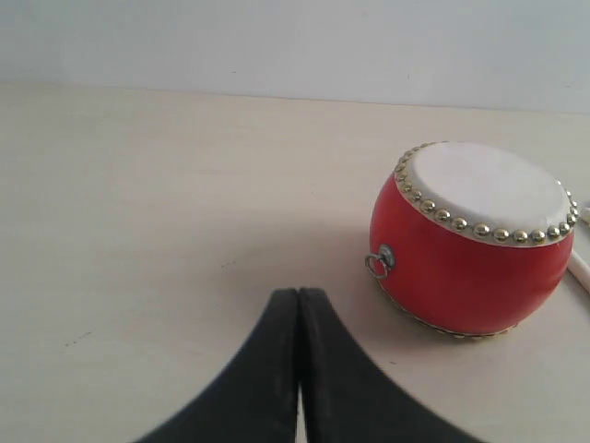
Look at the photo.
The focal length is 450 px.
- gap fingertips the drum (mm): 193
